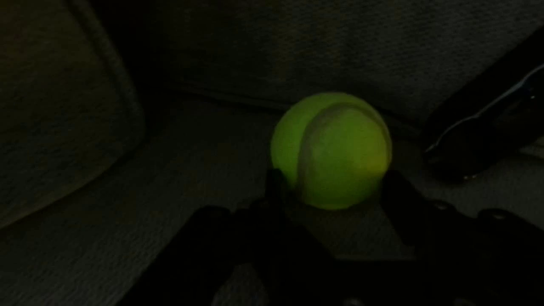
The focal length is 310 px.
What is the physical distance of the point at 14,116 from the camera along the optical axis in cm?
12.5

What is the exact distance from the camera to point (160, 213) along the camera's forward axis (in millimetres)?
164

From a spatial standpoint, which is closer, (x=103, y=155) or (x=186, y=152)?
(x=103, y=155)

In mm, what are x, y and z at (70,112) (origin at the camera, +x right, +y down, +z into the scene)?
(-95, -19, 146)

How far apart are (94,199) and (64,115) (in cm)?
4.8

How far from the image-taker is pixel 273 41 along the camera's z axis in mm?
185

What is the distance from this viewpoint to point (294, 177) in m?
0.156

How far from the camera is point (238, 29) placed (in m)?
0.185

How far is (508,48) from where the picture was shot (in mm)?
164

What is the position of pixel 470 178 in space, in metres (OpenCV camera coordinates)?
(0.117, 0.014, 0.186)

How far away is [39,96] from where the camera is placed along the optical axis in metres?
0.131

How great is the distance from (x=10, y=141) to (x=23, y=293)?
0.064 metres

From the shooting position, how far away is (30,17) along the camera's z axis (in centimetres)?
12.1

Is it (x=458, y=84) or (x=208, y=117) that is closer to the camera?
(x=458, y=84)

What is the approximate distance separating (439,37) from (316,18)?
0.066m

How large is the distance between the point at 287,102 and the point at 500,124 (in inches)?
4.84

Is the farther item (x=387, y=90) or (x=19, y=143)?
(x=387, y=90)
